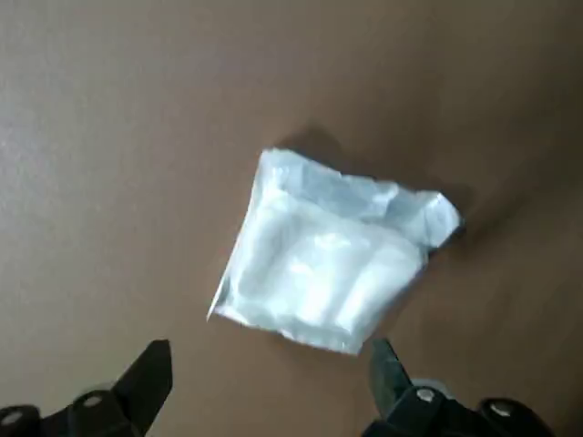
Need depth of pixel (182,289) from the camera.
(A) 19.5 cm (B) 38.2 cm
(A)
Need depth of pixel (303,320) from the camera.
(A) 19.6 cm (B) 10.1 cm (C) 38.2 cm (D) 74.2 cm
(A)
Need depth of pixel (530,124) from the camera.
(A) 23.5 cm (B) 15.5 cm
(B)
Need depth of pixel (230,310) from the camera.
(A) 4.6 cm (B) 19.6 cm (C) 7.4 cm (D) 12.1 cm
(B)
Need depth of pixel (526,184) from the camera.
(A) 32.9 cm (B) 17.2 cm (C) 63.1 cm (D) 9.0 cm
(B)
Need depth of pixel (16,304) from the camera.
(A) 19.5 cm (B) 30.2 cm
(A)
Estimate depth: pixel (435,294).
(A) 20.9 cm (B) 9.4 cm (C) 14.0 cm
(A)
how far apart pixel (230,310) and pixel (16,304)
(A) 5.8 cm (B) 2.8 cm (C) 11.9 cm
(C)
